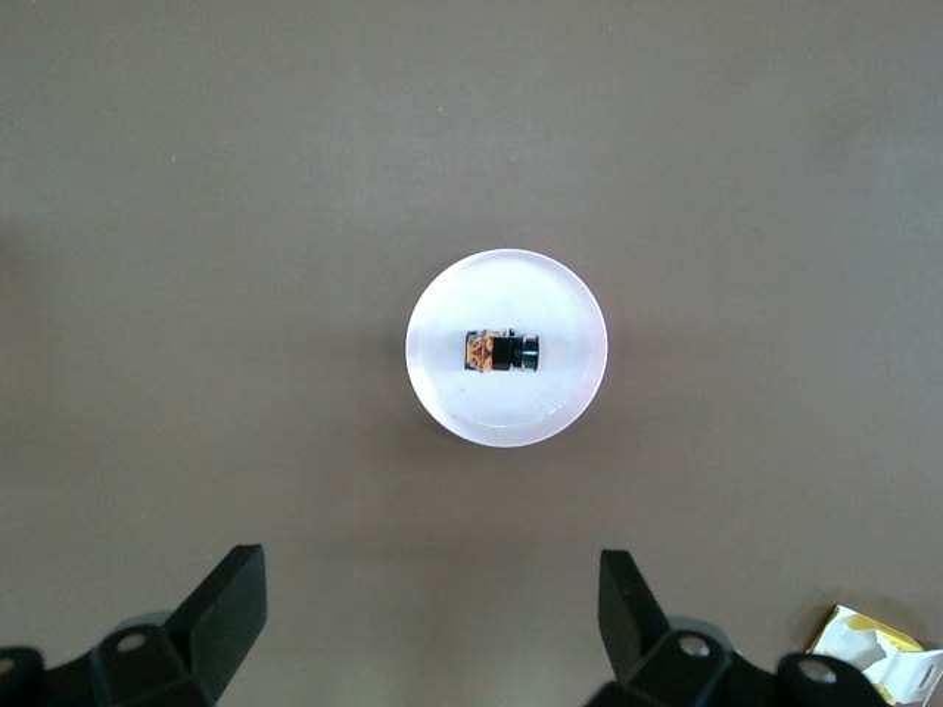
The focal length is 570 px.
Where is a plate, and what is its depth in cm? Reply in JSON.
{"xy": [495, 290], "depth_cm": 52.5}
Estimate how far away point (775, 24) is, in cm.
48.6
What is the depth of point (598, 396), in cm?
54.7
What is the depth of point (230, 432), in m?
0.55
